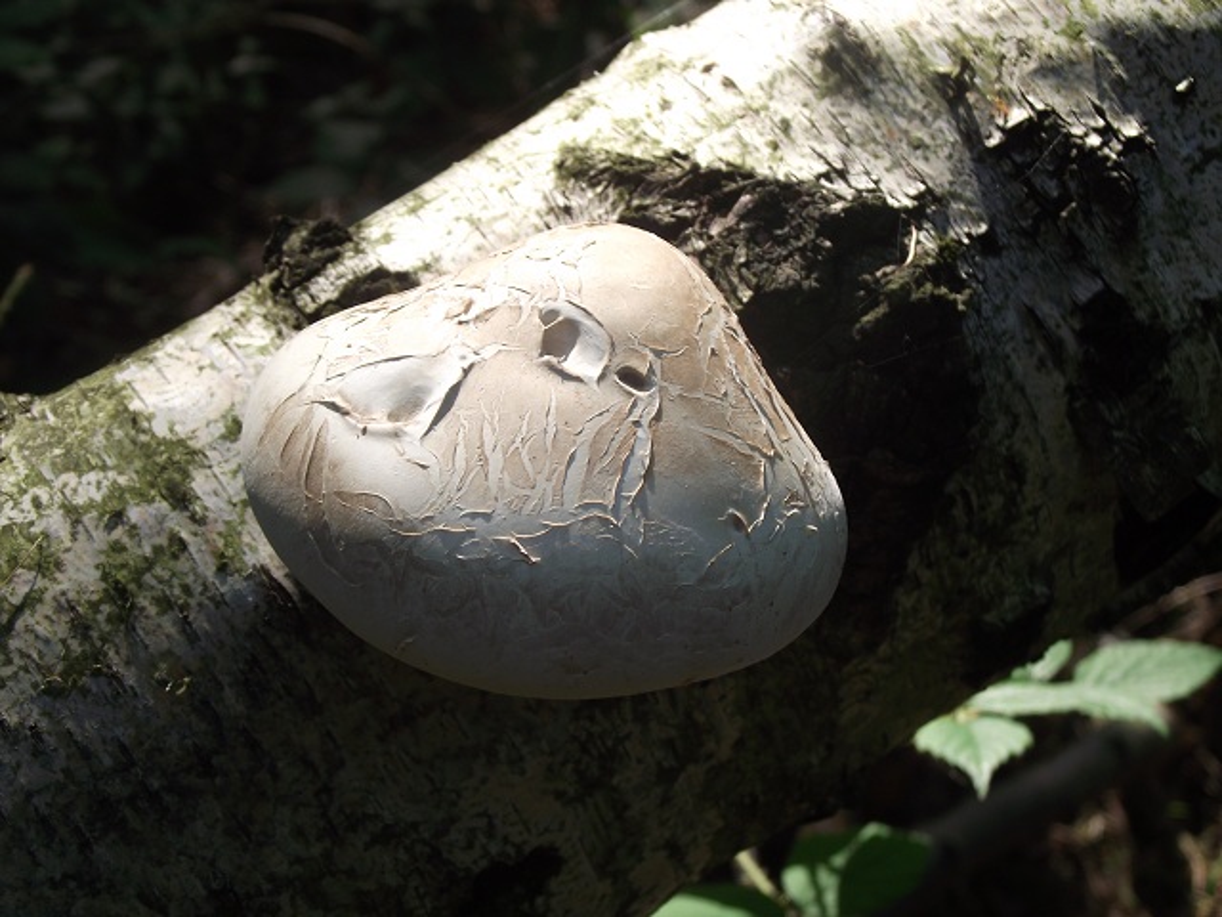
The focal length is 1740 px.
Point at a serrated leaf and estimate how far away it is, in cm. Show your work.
Pixel: (1066, 702)
Edge pixels: (972, 698), (1158, 709)
Size in pixels = √((1158 − 972)² + (709 − 698)²) = 186 px
Actual size ≈ 4.9 cm
Depth = focal length × actual size / size in pixels = 1740 × 4.9 / 186 = 45.8 cm
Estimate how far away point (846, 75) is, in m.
0.38
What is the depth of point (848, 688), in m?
0.38
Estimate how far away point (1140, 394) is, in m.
0.38
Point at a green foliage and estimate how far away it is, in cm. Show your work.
Pixel: (974, 744)
Edge pixels: (913, 740), (1028, 747)
Size in pixels = √((1028 − 913)² + (747 − 740)²) = 115 px
Actual size ≈ 2.9 cm
Depth = focal length × actual size / size in pixels = 1740 × 2.9 / 115 = 43.9 cm
